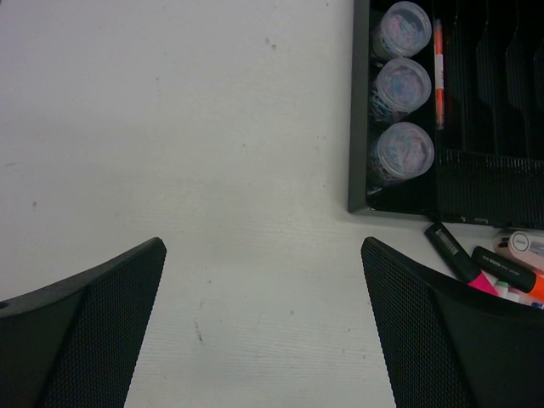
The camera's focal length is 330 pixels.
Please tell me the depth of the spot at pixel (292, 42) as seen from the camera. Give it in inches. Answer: 16 in.
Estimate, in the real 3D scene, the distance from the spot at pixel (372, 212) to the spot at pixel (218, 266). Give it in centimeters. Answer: 17 cm.
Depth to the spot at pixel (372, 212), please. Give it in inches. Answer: 14 in.
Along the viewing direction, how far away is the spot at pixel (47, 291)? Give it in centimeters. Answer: 9 cm.
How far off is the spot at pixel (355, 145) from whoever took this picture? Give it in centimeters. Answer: 37 cm.
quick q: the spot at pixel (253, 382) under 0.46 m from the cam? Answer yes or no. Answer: Yes.
